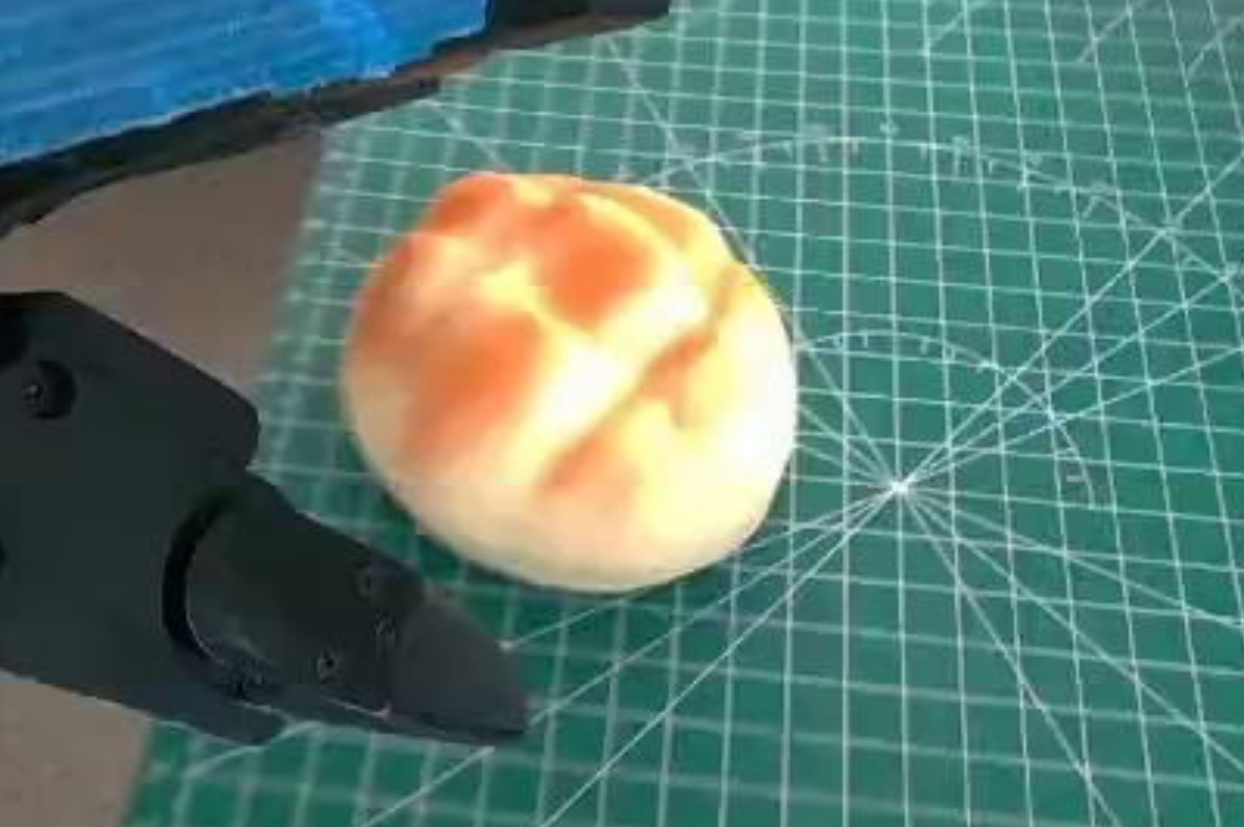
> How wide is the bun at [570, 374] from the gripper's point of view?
roughly 7.2 cm
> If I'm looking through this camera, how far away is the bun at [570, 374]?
Its depth is about 18.0 cm.
